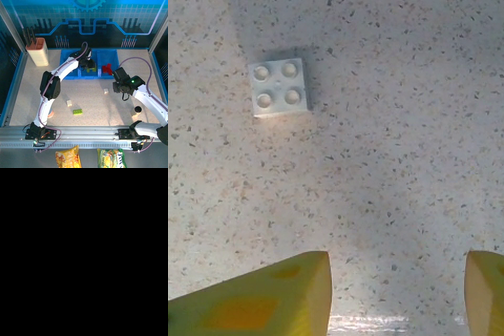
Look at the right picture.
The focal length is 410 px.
### Along the gripper's pointing direction, how far is the fingertip plane from the white square brick at (280, 86)? I need it in m.
About 0.156 m.

### I need to center on the white square brick at (280, 86). Shift left or right?
Left.

